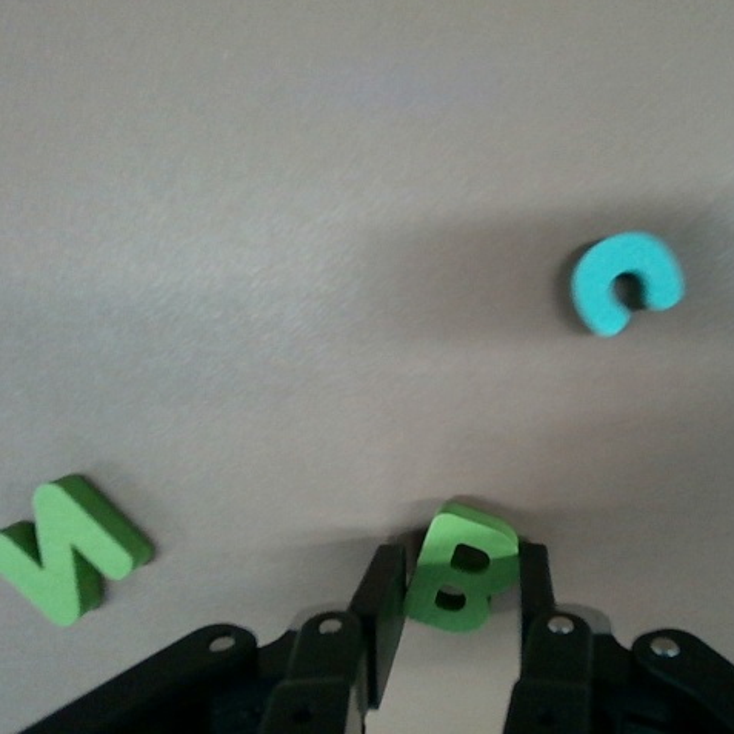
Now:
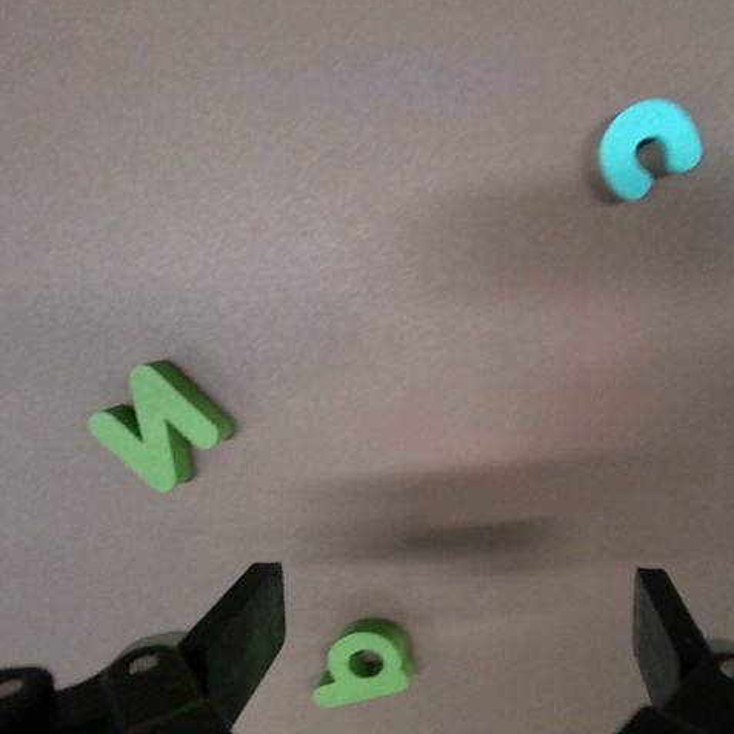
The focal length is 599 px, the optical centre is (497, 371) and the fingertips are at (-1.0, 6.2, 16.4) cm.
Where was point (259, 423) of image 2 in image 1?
[182, 548]
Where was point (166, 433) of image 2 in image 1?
[72, 559]
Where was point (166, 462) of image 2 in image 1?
[70, 592]
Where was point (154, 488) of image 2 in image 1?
[53, 621]
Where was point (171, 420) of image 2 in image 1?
[78, 546]
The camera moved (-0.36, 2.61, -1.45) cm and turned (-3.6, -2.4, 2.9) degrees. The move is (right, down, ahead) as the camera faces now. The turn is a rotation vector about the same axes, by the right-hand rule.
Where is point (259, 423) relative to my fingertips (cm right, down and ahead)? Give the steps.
In image 1: (182, 548)
Lens distortion: small
Without the rotation = (182, 548) rotated by (3.6, 2.4, -2.9) degrees = (226, 519)
Shift in y = 519 - 423 = 96 px
Pixels from centre = 519 - 371 = 148 px
Depth = (focal length · move down - pixels from centre · move ahead) / shift = (599 · 2.61 - 148 · (-1.45)) / 96 = (1563.39 - (-214.6)) / 96 = 1777.99 / 96 = 18.5 cm
Right of the camera = (x - centre x) · depth / focal length = (259 - 497) · 18.5 / 599 = -7.4 cm
Down from the camera = (y - centre y) · depth / focal length = (423 - 371) · 18.5 / 599 = 1.6 cm
Offset = (right, down, depth) - fingertips = (-7.4, 1.6, 18.5) - (-1.0, 6.2, 16.4) = (-6.4, -4.6, 2.1) cm
Between the fingers? no
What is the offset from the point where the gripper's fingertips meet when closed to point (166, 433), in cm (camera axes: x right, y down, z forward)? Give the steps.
In image 1: (72, 559)
Lens distortion: small
Without the rotation = (72, 559) rotated by (3.6, 2.4, -2.9) degrees = (124, 533)
Shift in y = 533 - 433 = 100 px
Pixels from centre = 533 - 371 = 162 px
Depth = (focal length · move down - pixels from centre · move ahead) / shift = (599 · 2.61 - 162 · (-1.45)) / 100 = (1563.39 - (-234.9)) / 100 = 1798.29 / 100 = 18.0 cm
Right of the camera = (x - centre x) · depth / focal length = (166 - 497) · 18.0 / 599 = -9.9 cm
Down from the camera = (y - centre y) · depth / focal length = (433 - 371) · 18.0 / 599 = 1.9 cm
Offset = (right, down, depth) - fingertips = (-9.9, 1.9, 18.0) - (-1.0, 6.2, 16.4) = (-8.9, -4.3, 1.6) cm
Between the fingers? no
